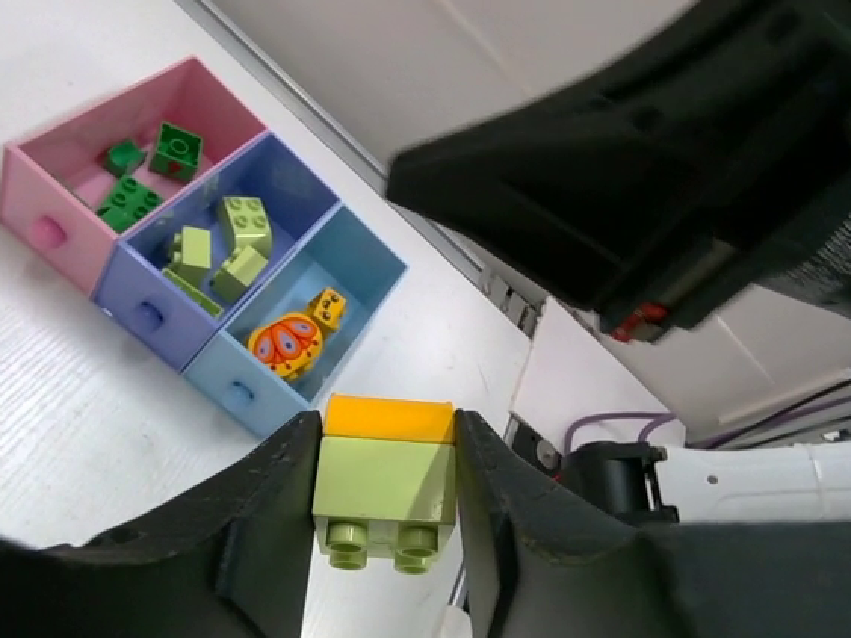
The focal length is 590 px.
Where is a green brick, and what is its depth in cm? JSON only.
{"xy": [177, 157], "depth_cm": 44.5}
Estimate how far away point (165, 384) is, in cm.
39.6
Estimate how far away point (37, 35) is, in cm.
43.8
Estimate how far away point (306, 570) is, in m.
0.12
